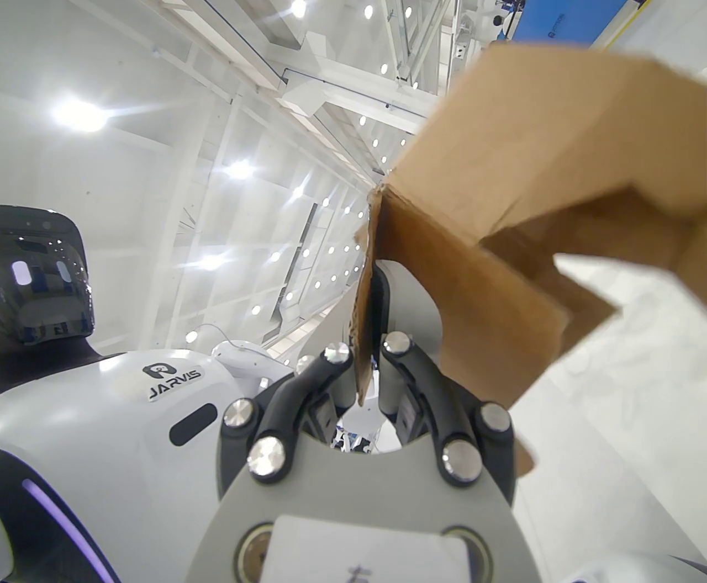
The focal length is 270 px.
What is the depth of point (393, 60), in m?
5.267
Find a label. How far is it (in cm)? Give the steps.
Position in the image: (305, 549)
Edges: (268, 549), (466, 549)
Apparent span = 466 - 268 = 198 px
True span ≈ 3.5 cm
Depth = focal length * true span / apparent span = 270 * 3.5 / 198 = 4.8 cm
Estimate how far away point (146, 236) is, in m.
3.526
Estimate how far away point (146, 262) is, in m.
3.646
